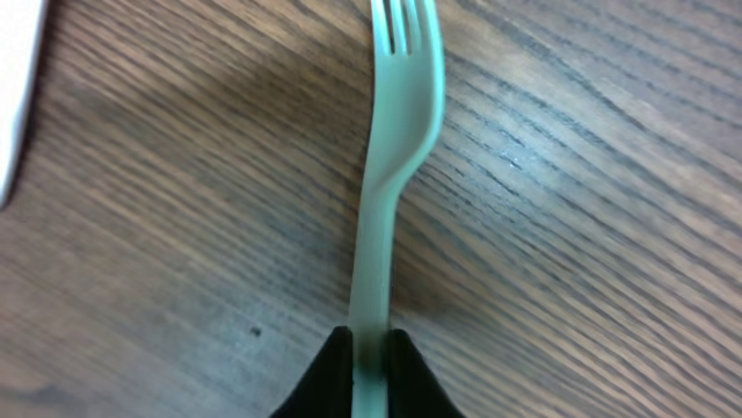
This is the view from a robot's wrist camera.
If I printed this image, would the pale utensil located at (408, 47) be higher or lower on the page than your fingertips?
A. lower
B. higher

B

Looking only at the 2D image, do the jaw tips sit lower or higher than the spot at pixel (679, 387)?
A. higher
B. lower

A

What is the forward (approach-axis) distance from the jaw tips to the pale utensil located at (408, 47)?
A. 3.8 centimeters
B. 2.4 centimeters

A

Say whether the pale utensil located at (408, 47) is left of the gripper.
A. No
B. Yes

A

